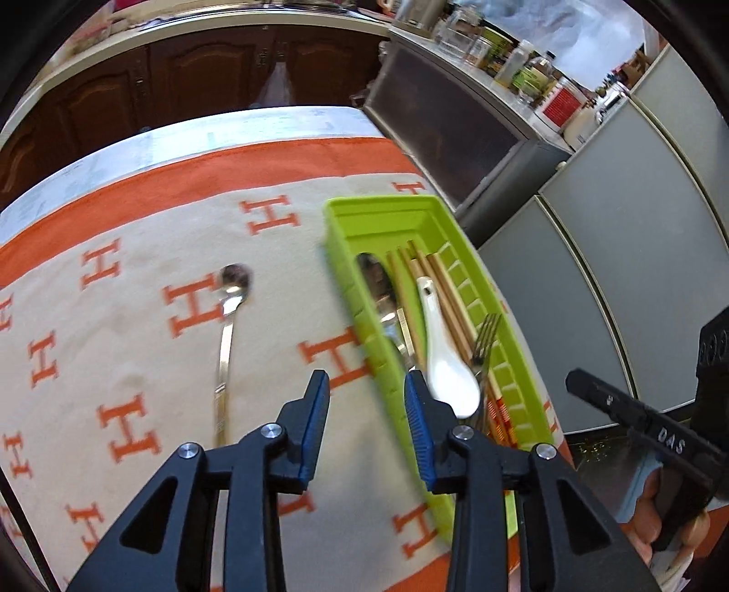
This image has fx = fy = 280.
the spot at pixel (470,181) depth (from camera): 59.9 cm.
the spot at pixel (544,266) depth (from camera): 51.7 cm.
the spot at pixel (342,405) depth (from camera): 19.2 cm.
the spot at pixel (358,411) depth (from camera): 19.4 cm.
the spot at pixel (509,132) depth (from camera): 46.0 cm.
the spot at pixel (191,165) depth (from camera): 23.6 cm.
